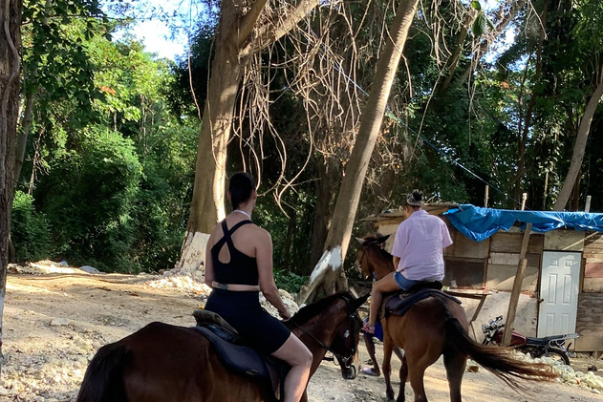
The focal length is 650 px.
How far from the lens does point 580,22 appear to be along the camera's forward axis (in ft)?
61.2

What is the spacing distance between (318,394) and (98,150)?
703 inches

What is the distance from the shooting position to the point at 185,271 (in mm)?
13032

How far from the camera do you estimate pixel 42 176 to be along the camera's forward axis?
1011 inches

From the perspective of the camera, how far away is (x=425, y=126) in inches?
765

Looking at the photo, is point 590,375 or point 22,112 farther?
point 22,112

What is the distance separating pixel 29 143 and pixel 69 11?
15.8 meters

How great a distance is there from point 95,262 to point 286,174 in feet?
27.6

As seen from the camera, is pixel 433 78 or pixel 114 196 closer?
pixel 433 78

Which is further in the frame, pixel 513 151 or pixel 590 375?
pixel 513 151

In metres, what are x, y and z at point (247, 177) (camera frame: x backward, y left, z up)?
(-4.24, 0.35, 0.16)

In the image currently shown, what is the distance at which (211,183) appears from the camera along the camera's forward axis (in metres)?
13.0

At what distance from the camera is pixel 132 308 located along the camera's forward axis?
31.7 feet

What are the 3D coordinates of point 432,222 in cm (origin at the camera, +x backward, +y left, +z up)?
(-725, -146, -23)

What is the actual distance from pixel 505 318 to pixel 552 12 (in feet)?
38.3

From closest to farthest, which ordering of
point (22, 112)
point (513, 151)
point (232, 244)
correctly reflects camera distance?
point (232, 244) → point (22, 112) → point (513, 151)

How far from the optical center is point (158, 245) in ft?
86.9

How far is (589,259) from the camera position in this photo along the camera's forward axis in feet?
50.7

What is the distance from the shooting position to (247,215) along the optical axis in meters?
4.21

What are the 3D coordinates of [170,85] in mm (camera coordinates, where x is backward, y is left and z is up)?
(-21202, 4238, 3745)

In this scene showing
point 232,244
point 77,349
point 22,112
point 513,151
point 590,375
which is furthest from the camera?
point 513,151

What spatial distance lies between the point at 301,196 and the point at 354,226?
8.15 feet

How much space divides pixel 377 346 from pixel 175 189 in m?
18.7
